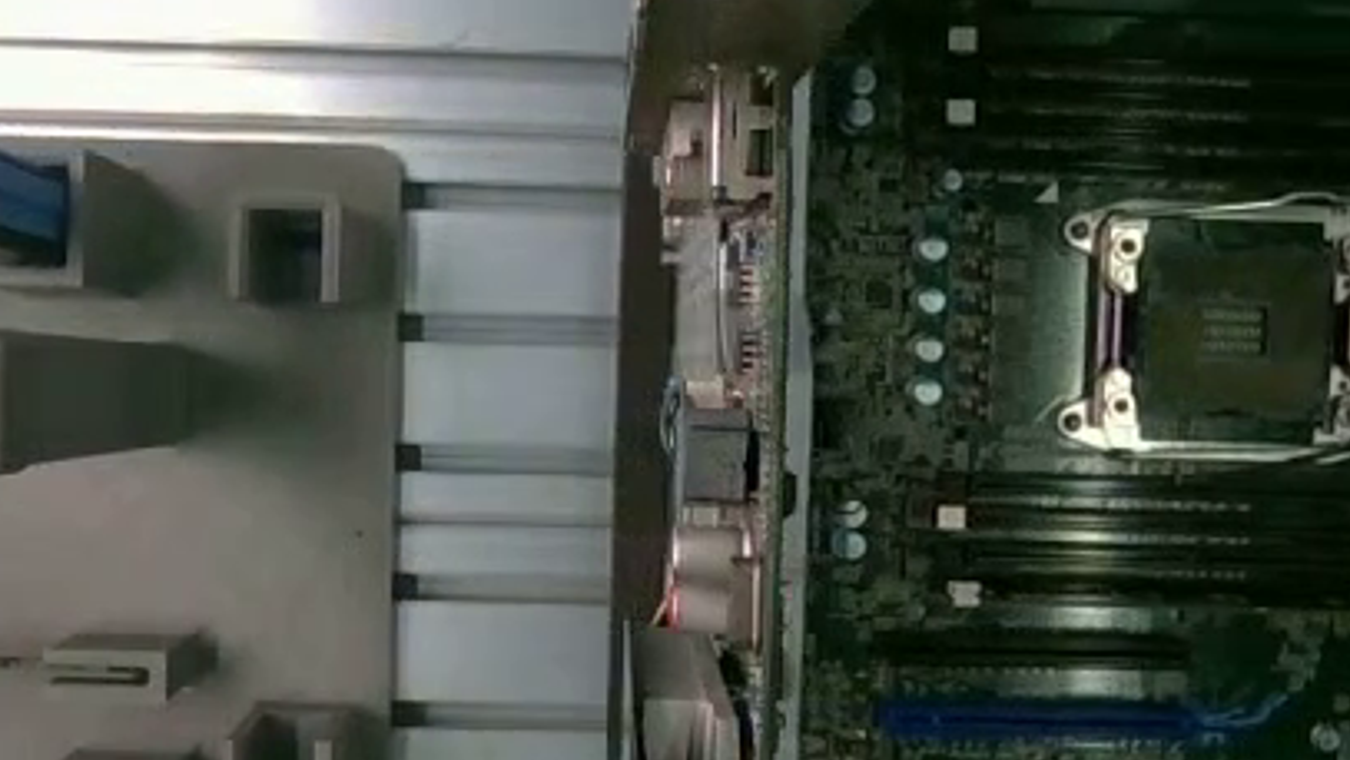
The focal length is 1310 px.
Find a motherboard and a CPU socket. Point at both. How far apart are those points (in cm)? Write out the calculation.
Motherboard: pixel (1248, 562), depth ≈ 38.2 cm
CPU socket: pixel (1225, 346), depth ≈ 38.0 cm
Offset in the image plane ≈ 6.4 cm
Depth offset = 38.2 − 38.0 = 0.2 cm
Straight-line distance = √(offset in the image plane² + depth offset²) = √(6.4² + 0.2²) = 6.4 cm
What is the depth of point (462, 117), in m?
0.394
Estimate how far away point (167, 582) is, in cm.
39.3
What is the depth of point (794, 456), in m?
0.377
